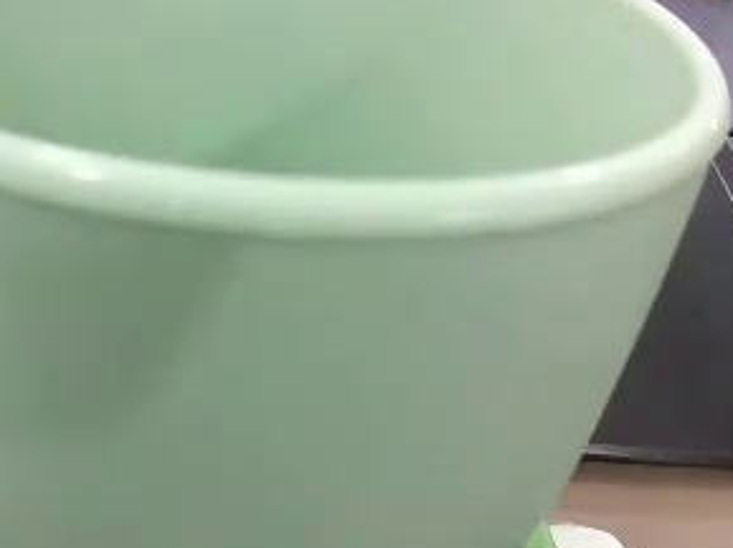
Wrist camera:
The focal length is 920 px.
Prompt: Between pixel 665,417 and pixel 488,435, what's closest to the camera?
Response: Pixel 488,435.

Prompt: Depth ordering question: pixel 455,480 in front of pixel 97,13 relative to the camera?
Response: Yes.

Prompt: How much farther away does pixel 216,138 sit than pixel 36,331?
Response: 7.2 cm.

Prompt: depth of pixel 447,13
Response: 11.4 cm.

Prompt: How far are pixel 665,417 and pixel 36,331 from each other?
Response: 42.2 cm.

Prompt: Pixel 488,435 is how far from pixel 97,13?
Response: 7.6 cm.

